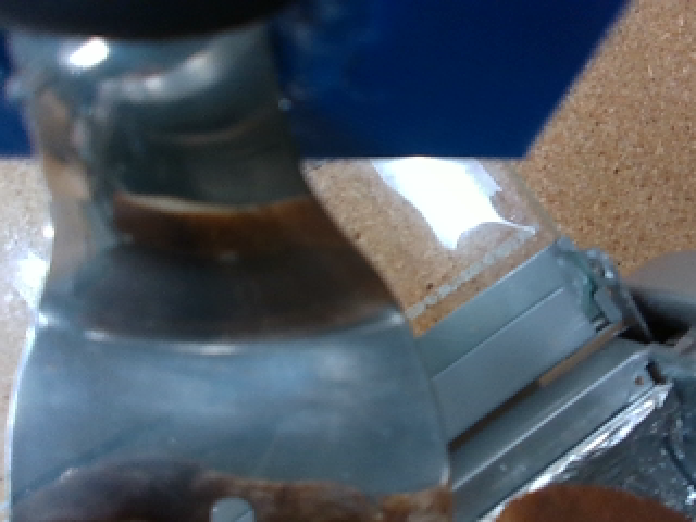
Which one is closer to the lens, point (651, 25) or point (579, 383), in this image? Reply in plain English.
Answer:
Point (579, 383) is closer to the camera.
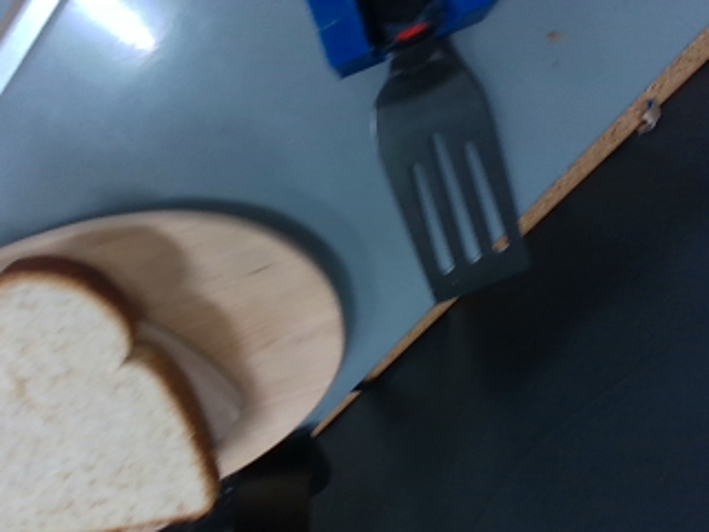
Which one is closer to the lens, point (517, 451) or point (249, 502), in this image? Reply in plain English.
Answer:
Point (249, 502) is closer to the camera.
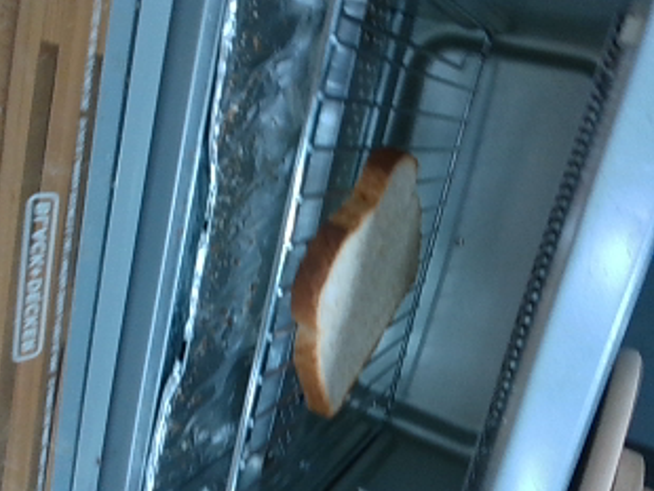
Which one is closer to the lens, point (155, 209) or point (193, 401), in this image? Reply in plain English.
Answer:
Point (155, 209) is closer to the camera.
